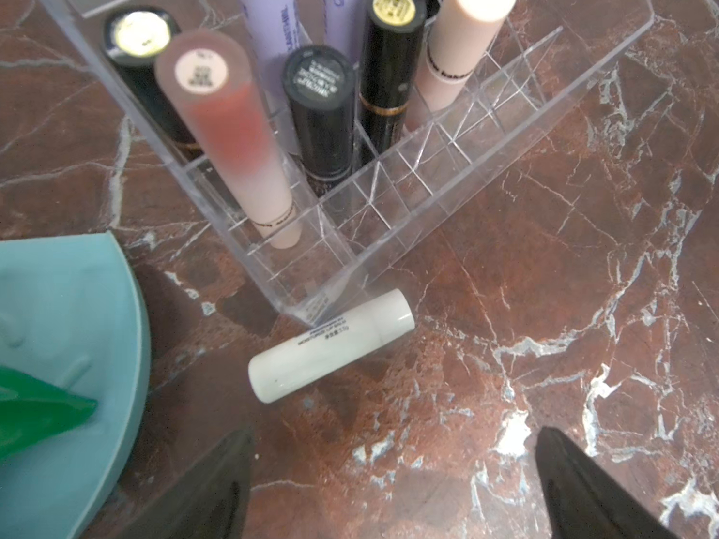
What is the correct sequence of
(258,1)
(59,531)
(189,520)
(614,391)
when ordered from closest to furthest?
1. (189,520)
2. (258,1)
3. (59,531)
4. (614,391)

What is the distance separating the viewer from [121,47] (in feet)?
0.28

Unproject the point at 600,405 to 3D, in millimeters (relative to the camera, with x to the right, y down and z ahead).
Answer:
(119, 63, 150)

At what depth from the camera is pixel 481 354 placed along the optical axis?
153 millimetres

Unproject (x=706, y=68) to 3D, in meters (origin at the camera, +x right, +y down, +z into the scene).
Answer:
(0.244, -0.132, 0.201)

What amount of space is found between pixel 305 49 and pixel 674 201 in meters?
0.22

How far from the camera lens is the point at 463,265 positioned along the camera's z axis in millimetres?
162

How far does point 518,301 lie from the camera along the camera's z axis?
0.16 m

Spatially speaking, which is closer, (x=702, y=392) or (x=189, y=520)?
(x=189, y=520)

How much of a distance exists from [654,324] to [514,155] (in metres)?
0.11

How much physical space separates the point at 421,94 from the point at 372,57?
0.095 ft

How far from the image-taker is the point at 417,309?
0.16m

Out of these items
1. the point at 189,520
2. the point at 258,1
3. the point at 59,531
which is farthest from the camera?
the point at 59,531

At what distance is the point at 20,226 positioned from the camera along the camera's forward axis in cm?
15.6

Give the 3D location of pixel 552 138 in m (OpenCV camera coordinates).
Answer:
(0.116, -0.073, 0.182)

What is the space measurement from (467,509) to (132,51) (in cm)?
18.7

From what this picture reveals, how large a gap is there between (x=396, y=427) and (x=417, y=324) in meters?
0.04

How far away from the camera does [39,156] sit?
6.42 inches

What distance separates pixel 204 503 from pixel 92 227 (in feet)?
0.44

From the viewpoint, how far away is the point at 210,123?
0.08 metres

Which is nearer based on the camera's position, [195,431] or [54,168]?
[195,431]

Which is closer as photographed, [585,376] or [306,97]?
[306,97]

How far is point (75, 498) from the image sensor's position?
0.13 metres
